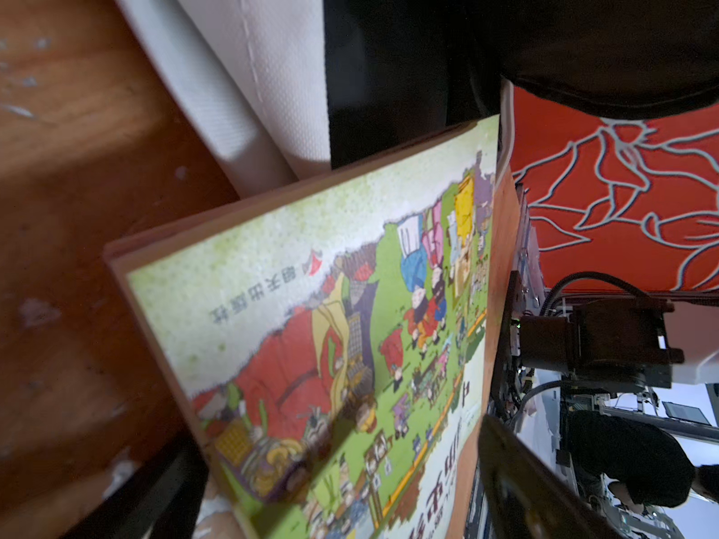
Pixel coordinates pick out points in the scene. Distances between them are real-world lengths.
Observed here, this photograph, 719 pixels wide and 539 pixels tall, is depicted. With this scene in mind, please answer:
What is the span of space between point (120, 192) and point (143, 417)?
61mm

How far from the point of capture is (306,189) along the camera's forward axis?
3.11 inches

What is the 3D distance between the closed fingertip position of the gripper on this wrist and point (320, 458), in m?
0.010

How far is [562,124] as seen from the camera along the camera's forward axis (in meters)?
0.513

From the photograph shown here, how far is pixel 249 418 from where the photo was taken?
0.074 meters

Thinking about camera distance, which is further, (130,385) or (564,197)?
(564,197)

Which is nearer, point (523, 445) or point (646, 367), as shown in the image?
point (523, 445)

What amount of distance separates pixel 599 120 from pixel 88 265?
0.644m

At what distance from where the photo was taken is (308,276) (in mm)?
82

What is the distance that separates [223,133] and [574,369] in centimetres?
41.6

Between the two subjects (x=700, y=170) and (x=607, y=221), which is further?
(x=607, y=221)

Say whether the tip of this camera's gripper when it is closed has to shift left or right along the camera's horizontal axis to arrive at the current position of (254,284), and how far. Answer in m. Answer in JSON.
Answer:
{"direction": "left", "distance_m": 0.019}

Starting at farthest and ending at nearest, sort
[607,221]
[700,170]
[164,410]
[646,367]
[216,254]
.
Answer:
[607,221]
[700,170]
[646,367]
[164,410]
[216,254]

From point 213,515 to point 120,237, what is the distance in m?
0.088

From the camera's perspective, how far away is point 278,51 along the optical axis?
0.243 ft

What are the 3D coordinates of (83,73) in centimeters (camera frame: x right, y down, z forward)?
(-7.5, -5.0, 7.6)

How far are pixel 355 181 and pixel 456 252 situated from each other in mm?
83

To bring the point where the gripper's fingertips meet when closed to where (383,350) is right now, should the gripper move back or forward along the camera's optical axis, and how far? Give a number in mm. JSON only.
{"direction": "forward", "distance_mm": 20}

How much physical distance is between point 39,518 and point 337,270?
0.293 ft

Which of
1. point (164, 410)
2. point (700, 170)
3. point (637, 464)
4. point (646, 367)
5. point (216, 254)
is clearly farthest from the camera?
point (637, 464)

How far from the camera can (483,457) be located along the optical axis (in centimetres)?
9.6

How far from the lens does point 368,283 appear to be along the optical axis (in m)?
0.102

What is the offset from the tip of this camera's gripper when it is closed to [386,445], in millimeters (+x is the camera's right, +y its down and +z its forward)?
(17, 20, 33)

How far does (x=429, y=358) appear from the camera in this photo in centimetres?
14.8

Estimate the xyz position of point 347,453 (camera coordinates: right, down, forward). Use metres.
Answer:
(-0.005, 0.060, 0.107)

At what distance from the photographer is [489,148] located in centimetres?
16.6

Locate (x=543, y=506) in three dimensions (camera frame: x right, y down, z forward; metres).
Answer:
(0.039, 0.047, 0.068)
